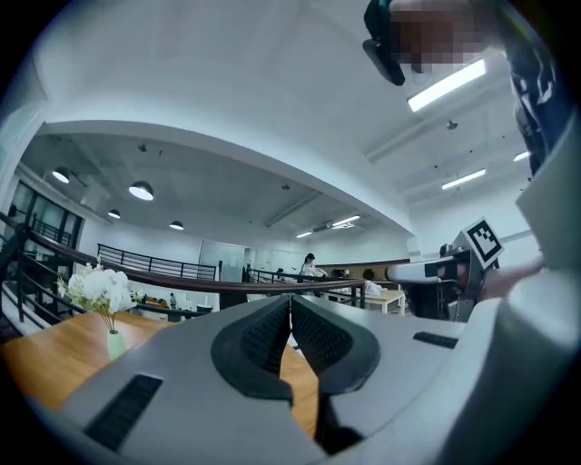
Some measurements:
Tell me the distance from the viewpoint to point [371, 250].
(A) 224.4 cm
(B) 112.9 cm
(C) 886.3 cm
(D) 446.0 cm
(D) 446.0 cm
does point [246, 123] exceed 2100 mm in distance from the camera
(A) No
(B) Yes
(A) No
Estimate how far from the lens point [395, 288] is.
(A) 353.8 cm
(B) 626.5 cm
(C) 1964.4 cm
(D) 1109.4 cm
(A) 353.8 cm
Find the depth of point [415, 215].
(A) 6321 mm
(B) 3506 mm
(B) 3506 mm
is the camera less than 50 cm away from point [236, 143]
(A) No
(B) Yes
(A) No
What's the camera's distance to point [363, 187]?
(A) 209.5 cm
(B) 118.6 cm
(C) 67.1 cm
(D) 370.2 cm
(A) 209.5 cm
